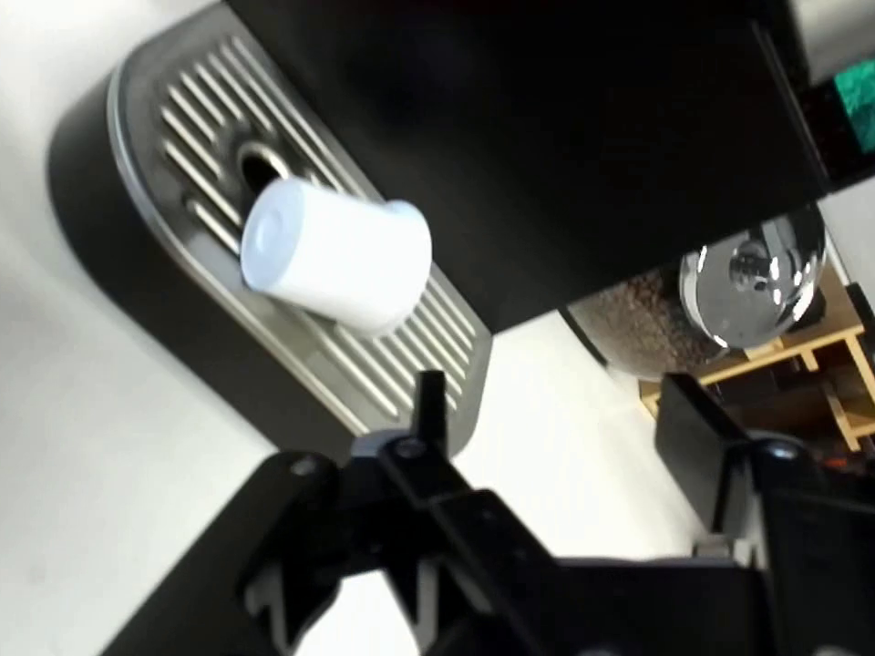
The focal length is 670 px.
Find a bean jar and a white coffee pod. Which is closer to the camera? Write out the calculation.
Bean jar: at (633, 323), depth ≈ 55.6 cm
White coffee pod: at (337, 261), depth ≈ 21.5 cm
Compare the depths: 21.5 < 55.6
Closer to the camera: white coffee pod
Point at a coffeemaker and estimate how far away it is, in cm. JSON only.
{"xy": [190, 101], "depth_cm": 22.6}
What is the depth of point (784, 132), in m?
0.260
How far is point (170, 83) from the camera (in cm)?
22.2
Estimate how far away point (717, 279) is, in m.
0.510
